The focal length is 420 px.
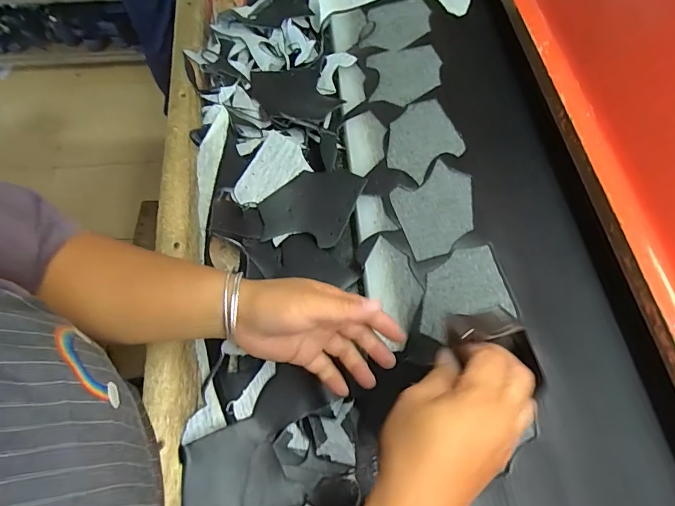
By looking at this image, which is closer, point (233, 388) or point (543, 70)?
point (233, 388)

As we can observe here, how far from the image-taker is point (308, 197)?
1.712ft

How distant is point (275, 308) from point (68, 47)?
1.754 metres

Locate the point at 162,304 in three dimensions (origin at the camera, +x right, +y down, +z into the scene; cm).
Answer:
(-14.2, 4.2, 33.9)

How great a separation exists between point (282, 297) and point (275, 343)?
52 millimetres

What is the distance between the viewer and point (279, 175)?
52.5cm

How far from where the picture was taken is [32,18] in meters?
1.490

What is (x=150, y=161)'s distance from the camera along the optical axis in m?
1.624

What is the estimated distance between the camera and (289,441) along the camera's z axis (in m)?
0.415

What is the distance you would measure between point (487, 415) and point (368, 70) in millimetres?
519

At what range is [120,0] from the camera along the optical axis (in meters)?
1.365

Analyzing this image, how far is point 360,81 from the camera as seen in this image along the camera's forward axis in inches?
23.83

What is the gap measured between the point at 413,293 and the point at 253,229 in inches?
8.03

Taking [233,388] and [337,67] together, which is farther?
[337,67]

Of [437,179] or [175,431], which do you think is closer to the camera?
[175,431]

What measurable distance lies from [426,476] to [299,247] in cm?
31.9

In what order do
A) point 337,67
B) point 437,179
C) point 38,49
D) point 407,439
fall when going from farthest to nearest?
1. point 38,49
2. point 337,67
3. point 437,179
4. point 407,439

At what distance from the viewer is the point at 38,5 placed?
4.708 feet

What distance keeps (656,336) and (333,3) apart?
612mm

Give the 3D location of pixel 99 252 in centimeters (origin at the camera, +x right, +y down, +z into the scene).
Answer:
(-19.6, -0.1, 34.4)

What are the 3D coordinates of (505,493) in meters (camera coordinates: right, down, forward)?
(0.151, 0.216, 0.375)

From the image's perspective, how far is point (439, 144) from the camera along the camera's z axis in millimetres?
555

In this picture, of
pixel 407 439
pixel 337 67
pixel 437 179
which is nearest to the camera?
pixel 407 439
